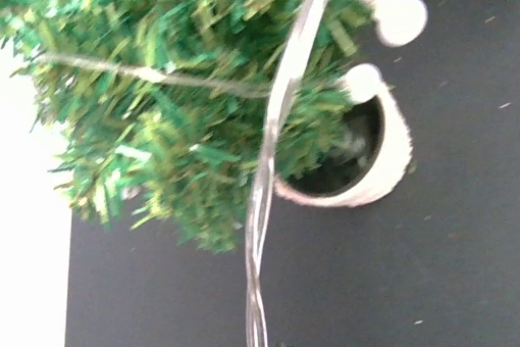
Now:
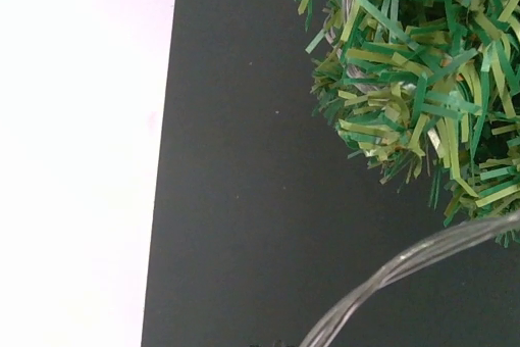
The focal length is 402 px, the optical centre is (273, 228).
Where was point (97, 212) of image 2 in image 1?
[5, 277]
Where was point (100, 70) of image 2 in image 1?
[4, 152]
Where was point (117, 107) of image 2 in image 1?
[22, 182]
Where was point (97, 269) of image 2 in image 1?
[6, 331]
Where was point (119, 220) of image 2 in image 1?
[28, 283]
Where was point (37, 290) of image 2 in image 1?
out of view
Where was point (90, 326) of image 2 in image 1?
out of view
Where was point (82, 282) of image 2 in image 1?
out of view
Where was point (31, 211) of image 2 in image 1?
out of view
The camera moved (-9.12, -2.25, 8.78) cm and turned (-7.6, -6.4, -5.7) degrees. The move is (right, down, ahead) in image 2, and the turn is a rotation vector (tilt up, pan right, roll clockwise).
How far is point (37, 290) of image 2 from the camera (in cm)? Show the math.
Same point in image 1: out of view, so can't triangulate
Estimated depth ≈ 49.1 cm
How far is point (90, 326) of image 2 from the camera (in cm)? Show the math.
Same point in image 1: out of view, so can't triangulate
Estimated depth ≈ 54.3 cm
